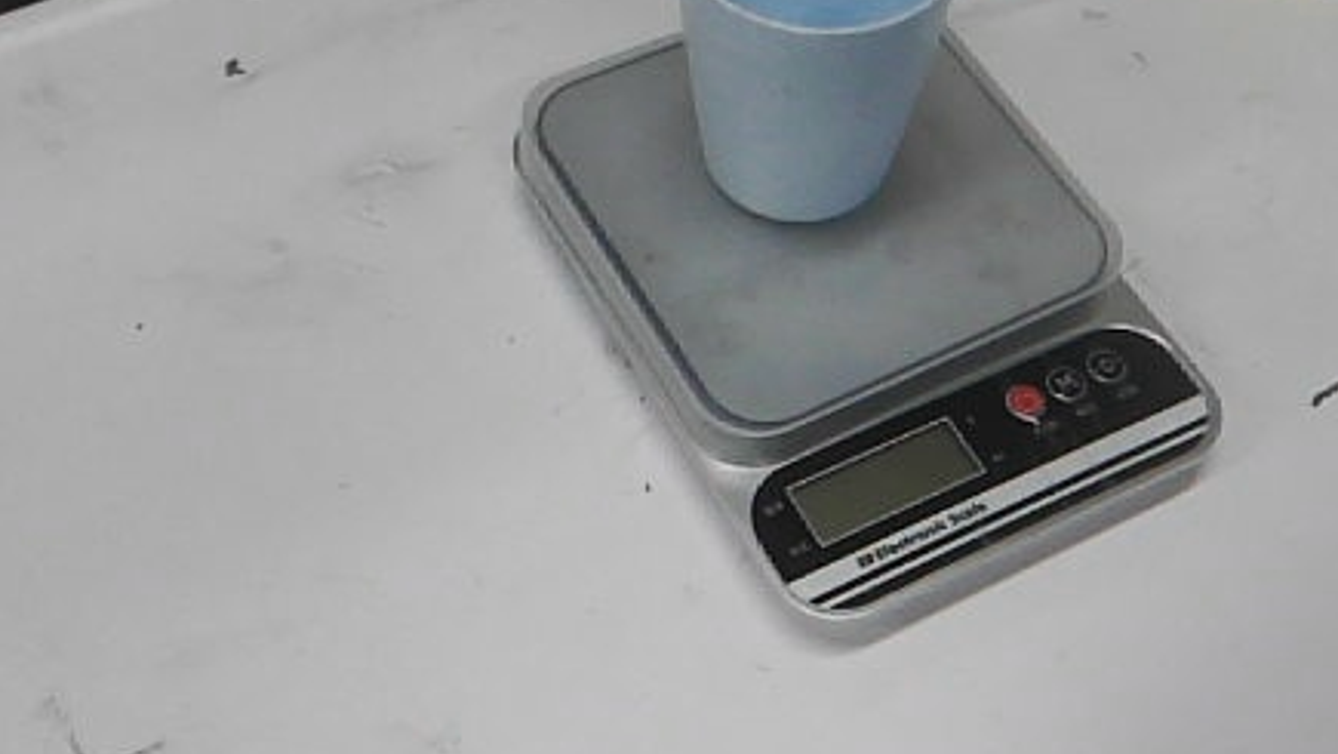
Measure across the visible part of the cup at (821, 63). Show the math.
Actual span ≈ 6.3 cm
Edge pixels: (690, 63), (930, 63)
Apparent span = 930 − 690 = 240 px
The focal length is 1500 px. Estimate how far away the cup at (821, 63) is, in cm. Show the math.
Depth = focal length × actual span / apparent span = 1500 × 6.3 / 240 = 39.4 cm
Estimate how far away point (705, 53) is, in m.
0.39
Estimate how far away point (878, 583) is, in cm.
40.8
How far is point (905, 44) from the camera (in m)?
0.38
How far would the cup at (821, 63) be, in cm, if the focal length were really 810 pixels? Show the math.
Depth = focal length × actual span / apparent span = 810 × 6.3 / 240 = 21.3 cm
